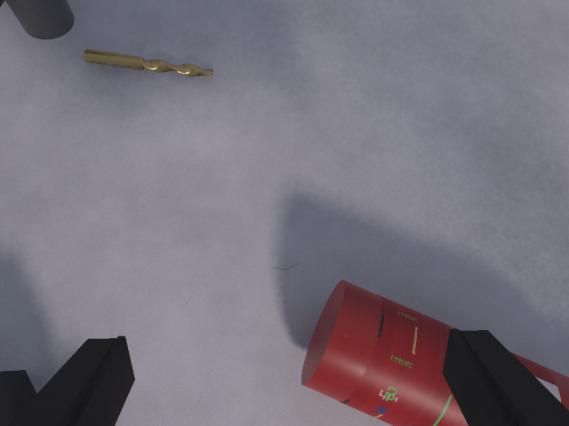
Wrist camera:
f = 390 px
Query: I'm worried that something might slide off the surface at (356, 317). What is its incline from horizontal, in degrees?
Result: 17 deg
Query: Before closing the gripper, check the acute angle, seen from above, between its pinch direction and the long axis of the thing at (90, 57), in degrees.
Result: 6 deg
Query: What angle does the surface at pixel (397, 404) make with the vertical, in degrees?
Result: 47 deg
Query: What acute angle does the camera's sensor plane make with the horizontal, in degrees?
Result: 21 deg
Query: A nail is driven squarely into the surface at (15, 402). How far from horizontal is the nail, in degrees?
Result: 0 deg
